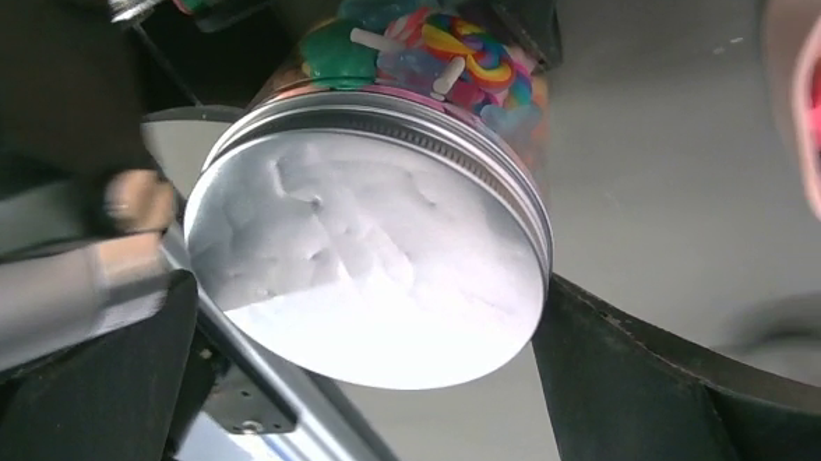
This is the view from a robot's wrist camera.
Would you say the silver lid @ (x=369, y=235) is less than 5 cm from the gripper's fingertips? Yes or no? yes
